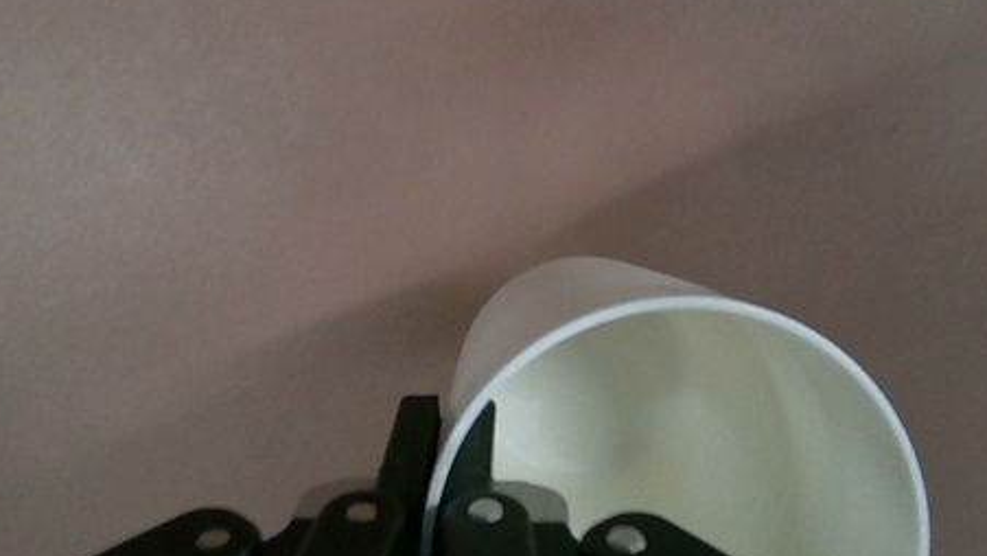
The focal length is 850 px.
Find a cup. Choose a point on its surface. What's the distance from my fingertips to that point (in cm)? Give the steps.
Where the fingertips would meet: pixel (443, 477), depth ~ 16.4 cm
Cup: pixel (648, 392), depth ~ 20.1 cm
Forward = object depth - fingertip depth = 20.1 - 16.4 = 3.7 cm
Right of the fingertips ~ 4.6 cm
Down from the fingertips ~ -0.6 cm
Straight-line distance = sqrt(forward**2 + right**2 + down**2) = sqrt(3.7**2 + 4.6**2 + (-0.6)**2) = 5.9 cm
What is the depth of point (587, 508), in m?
0.200
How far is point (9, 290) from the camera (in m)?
0.249
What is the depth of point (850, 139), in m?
0.259
